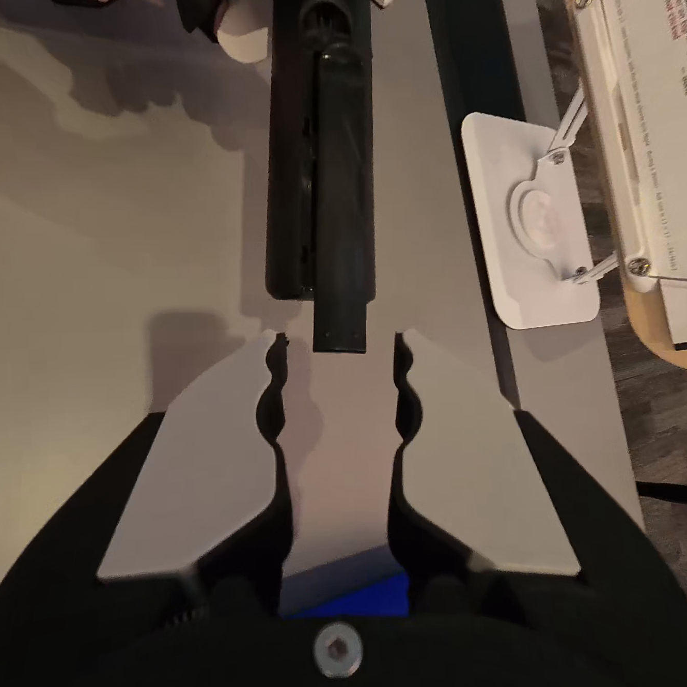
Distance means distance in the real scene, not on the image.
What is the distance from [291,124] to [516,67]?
44.2cm

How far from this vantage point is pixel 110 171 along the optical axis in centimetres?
27.5

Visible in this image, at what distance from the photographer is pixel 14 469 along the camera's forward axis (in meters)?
0.225

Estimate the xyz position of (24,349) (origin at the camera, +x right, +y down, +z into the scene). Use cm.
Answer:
(-18.2, 0.5, 23.7)

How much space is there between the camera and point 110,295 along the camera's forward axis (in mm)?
262

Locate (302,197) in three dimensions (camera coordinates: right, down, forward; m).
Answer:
(-0.016, -0.056, 0.164)

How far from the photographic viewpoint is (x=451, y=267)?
393 mm

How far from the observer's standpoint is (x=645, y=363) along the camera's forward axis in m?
1.791

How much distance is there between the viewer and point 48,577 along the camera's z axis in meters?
0.060

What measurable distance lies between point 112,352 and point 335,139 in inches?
7.35

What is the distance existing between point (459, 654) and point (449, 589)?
1.0 cm

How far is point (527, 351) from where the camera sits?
42.0cm

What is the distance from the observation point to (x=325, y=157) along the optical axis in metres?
0.164

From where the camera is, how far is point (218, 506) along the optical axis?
0.235 ft

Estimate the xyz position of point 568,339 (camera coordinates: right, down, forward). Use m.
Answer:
(0.244, -0.003, 0.452)
